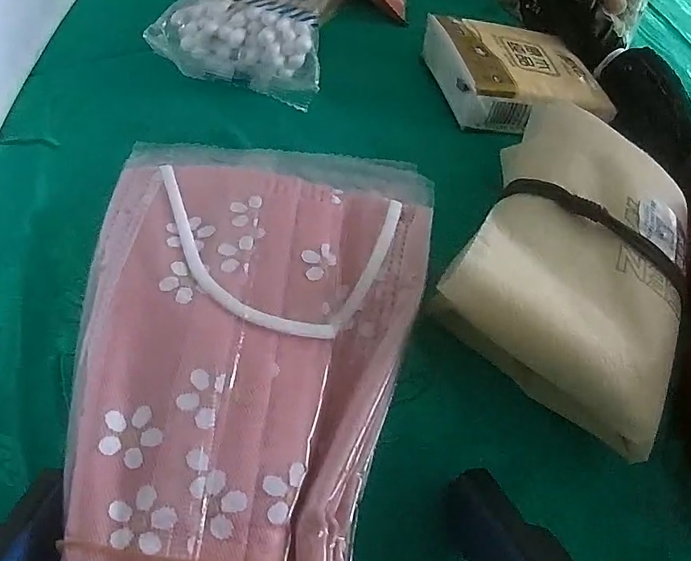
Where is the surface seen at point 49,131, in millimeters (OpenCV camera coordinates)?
(-116, -65, 169)

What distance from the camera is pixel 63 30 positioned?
215 millimetres

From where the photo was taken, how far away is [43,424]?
0.363 feet

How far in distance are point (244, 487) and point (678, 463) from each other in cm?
14.5

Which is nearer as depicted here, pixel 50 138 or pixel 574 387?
pixel 574 387

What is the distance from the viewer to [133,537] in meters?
0.075

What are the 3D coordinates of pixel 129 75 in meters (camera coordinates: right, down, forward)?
(-0.092, -0.095, 0.194)

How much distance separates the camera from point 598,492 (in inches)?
4.93

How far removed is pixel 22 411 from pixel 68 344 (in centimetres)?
2.4

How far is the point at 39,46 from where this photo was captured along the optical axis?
0.650 ft

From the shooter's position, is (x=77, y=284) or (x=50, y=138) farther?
(x=50, y=138)

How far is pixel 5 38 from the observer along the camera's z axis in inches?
6.45

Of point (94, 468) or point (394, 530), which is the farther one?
point (394, 530)

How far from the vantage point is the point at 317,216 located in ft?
0.374

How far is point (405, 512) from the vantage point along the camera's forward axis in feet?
0.376

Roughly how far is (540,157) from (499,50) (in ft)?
0.233

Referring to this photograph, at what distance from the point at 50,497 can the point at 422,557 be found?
89 mm

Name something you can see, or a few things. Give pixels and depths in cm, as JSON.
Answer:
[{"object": "yellow tissue pack", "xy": [512, 68], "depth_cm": 18.8}, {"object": "cream folded cloth", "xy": [569, 277], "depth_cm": 12.4}]
